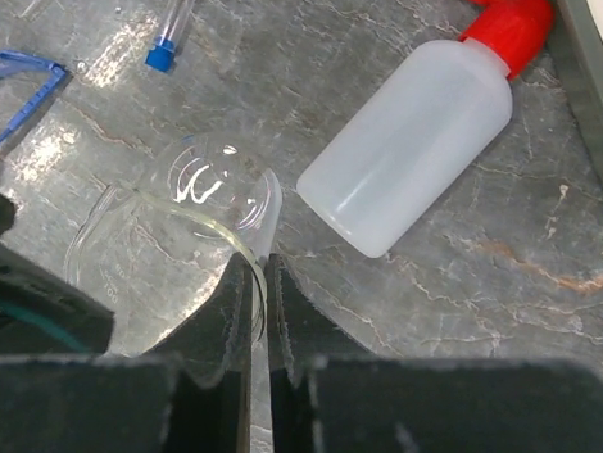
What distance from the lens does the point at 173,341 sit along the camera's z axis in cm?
8.3

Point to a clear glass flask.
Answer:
[207, 188]

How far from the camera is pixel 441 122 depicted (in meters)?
0.237

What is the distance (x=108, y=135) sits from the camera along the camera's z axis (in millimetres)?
282

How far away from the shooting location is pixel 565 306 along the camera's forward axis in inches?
12.21

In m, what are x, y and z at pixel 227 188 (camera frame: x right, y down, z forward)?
(-0.043, -0.023, 0.291)

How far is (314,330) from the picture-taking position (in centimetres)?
8.9

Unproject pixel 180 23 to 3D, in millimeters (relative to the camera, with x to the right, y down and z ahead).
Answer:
(-68, -113, 269)

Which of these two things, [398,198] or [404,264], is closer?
[398,198]

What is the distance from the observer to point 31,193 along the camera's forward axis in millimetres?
287

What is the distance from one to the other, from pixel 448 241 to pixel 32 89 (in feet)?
0.845

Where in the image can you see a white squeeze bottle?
(406, 149)

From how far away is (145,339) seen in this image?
30.8 centimetres

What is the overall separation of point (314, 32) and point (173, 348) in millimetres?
234

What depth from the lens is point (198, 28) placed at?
27.2cm

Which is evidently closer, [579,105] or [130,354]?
[579,105]

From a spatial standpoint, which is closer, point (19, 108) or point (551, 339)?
point (19, 108)

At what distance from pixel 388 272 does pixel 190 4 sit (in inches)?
7.51

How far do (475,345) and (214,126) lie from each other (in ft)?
0.666
